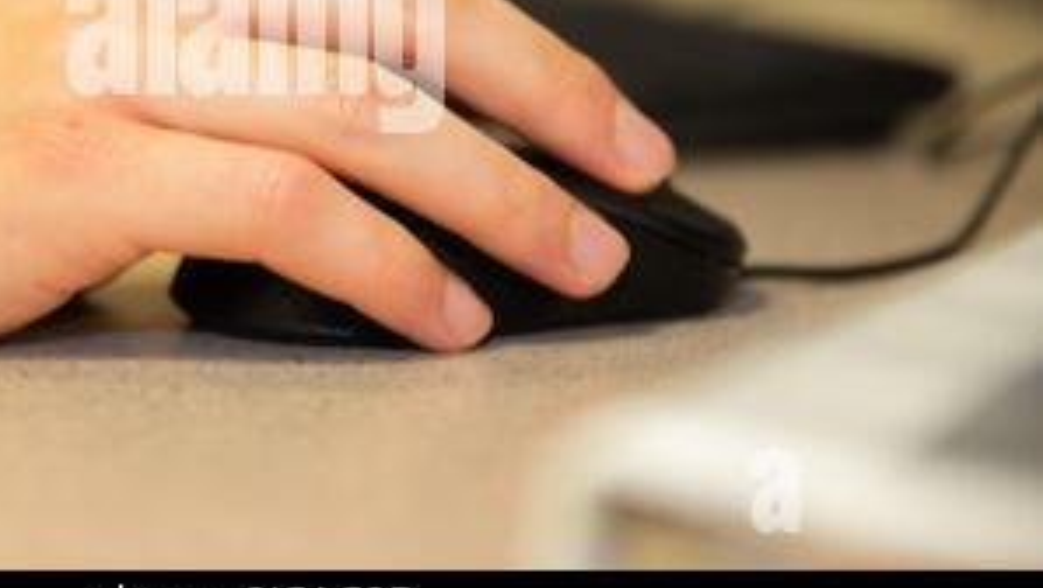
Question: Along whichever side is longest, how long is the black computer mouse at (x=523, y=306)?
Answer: 0.110 m.

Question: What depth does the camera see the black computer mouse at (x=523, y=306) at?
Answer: 0.588 m.

